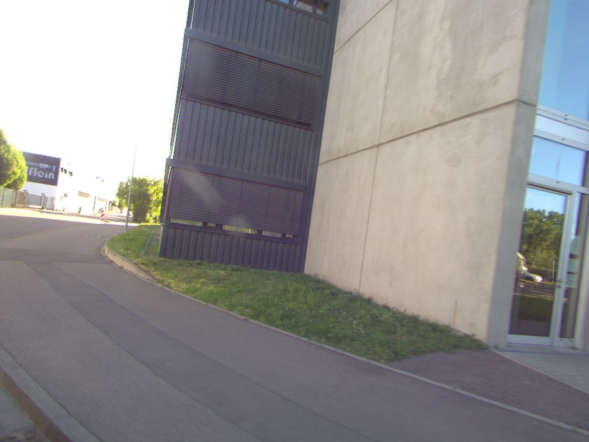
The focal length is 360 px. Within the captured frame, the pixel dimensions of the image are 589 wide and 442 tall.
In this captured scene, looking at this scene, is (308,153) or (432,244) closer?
(432,244)

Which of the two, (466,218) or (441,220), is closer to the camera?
(466,218)

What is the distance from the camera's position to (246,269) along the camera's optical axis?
33.3ft

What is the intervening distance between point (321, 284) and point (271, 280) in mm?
1497

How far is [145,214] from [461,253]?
205 feet

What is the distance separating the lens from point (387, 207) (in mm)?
7954

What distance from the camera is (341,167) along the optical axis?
1024 cm

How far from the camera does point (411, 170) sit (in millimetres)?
7391

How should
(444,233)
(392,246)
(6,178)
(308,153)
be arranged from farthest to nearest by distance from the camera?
(6,178), (308,153), (392,246), (444,233)

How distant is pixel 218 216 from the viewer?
10667 millimetres

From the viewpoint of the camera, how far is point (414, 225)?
705 cm

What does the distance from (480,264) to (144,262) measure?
738 centimetres

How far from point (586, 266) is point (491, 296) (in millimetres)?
2291

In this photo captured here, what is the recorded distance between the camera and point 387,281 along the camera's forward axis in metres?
7.56

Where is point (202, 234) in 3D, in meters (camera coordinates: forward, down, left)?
(10.58, 0.39, 2.71)

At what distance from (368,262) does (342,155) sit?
335cm

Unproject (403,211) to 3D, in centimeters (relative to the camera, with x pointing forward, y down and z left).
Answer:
(743, -18, -220)

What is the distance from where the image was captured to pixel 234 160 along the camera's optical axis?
35.8 ft

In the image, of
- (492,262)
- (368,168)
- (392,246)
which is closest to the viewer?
(492,262)

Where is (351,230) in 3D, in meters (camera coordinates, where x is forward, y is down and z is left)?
(9.26, 0.24, -1.43)

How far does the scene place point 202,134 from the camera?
34.7 ft

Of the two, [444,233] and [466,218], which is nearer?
[466,218]

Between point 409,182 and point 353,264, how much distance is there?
8.14ft
